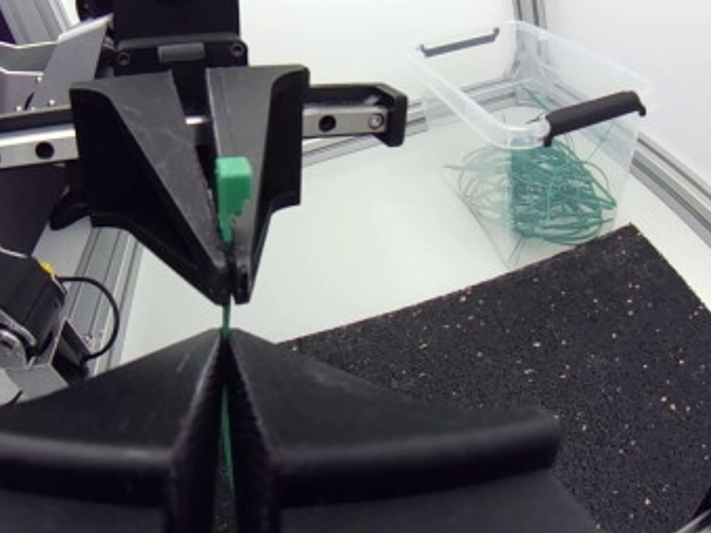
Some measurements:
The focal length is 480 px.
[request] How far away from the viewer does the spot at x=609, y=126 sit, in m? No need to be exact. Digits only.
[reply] 0.41
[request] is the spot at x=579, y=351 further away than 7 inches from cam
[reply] yes
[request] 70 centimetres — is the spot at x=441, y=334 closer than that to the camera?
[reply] yes
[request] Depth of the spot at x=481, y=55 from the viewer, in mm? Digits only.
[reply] 721
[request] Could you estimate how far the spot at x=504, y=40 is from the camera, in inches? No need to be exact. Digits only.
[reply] 22
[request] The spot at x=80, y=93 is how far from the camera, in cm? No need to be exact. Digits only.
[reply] 11
